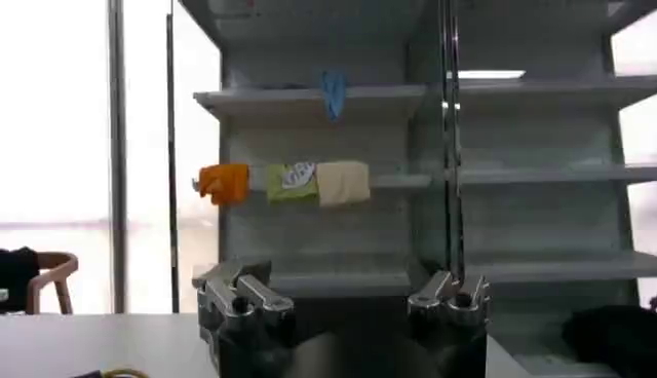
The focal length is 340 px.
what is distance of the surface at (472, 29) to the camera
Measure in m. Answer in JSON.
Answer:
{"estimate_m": 1.52}
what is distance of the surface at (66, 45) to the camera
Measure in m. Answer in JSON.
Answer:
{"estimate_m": 1.95}
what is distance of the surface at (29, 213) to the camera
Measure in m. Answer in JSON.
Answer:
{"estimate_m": 1.96}
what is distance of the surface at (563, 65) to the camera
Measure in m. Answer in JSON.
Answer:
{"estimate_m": 1.58}
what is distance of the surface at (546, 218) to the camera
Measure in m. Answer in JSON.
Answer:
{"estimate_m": 1.58}
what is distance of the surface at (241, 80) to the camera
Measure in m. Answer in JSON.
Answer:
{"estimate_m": 1.69}
